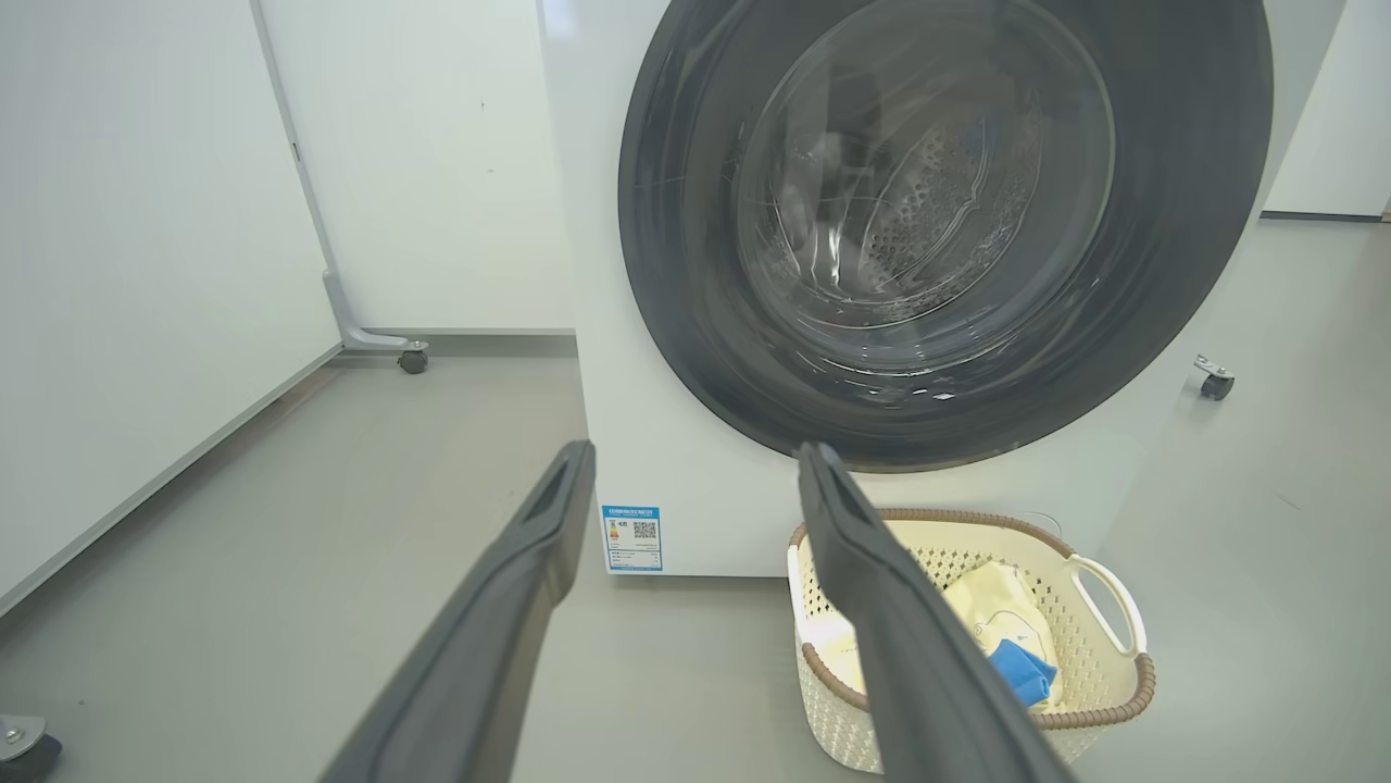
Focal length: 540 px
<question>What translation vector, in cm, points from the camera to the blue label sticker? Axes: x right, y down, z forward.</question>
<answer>(-7.1, 16.2, 60.5)</answer>
